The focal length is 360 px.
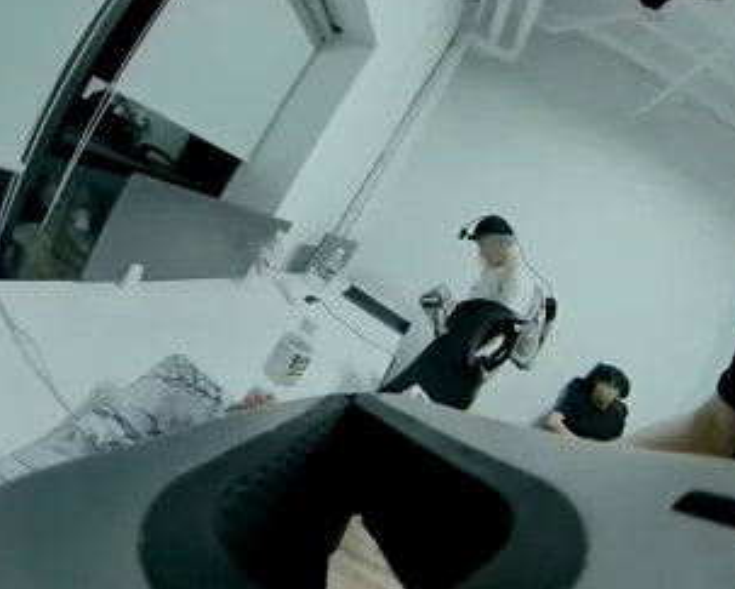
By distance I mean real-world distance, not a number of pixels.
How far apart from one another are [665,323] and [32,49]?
3.486 m

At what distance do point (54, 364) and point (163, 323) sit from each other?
0.916ft

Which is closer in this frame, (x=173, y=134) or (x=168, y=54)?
(x=168, y=54)

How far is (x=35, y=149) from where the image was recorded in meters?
0.511

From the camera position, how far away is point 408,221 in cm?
256.1

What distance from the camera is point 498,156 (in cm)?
242.5

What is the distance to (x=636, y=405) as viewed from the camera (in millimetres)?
2472

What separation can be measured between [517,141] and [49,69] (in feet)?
8.756

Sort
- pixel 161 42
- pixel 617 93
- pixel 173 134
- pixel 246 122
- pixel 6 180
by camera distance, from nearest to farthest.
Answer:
pixel 6 180, pixel 161 42, pixel 173 134, pixel 246 122, pixel 617 93

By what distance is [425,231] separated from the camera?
8.381 feet

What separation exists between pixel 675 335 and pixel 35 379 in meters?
3.395

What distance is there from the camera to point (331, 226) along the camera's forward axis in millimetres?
2129

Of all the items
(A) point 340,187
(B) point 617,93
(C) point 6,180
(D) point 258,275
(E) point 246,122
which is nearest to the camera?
(C) point 6,180

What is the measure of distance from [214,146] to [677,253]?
3.102 metres

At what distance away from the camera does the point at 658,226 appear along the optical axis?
7.588 feet

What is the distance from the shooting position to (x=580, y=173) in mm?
2356

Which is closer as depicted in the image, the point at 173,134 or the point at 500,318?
the point at 500,318

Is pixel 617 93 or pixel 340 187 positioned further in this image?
pixel 617 93

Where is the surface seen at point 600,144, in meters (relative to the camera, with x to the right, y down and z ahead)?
(1.739, -1.038, 2.307)

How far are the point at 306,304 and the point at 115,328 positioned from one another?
83.0cm

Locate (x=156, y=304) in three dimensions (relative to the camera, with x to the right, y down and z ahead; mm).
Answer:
(-455, 34, 732)

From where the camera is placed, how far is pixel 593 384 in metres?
2.466

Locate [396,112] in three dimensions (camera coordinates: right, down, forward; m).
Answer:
(0.184, -1.071, 1.987)
